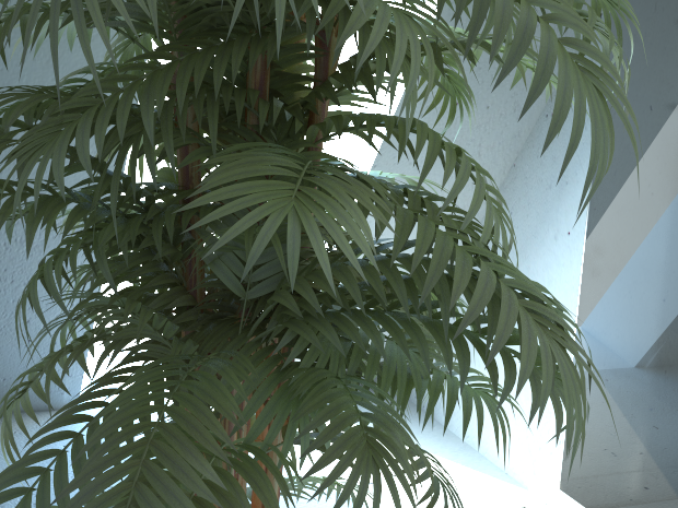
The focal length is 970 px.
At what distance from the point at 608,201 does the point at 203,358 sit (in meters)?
1.59

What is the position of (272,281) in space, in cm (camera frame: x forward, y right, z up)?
(112, -8, -3)

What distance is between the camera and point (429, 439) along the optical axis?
3055 mm

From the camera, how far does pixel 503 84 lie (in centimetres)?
252

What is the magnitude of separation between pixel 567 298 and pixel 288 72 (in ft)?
5.22

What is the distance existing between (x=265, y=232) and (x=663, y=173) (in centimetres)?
166

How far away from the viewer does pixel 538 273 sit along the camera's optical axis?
2.68m

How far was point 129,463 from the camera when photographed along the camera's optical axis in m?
0.86

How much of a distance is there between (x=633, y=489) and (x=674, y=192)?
0.72 metres

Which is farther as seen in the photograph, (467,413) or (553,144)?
(553,144)

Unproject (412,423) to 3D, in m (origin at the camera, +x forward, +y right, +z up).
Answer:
(3.18, 0.24, -0.55)

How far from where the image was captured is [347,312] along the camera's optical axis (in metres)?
1.04

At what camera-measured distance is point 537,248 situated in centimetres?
268

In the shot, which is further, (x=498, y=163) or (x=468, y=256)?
(x=498, y=163)

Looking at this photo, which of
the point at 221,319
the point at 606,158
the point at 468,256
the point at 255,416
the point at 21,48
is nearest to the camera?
the point at 606,158

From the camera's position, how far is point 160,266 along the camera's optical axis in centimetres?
118

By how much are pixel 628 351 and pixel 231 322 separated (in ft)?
4.73

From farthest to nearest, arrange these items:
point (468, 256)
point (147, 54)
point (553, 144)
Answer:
1. point (553, 144)
2. point (147, 54)
3. point (468, 256)

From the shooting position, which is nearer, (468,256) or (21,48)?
(468,256)

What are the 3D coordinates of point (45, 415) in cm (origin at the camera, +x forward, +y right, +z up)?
(302, -90, -50)

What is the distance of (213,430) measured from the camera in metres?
0.90

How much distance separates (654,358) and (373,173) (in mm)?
1157

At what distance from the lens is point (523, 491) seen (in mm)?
2736
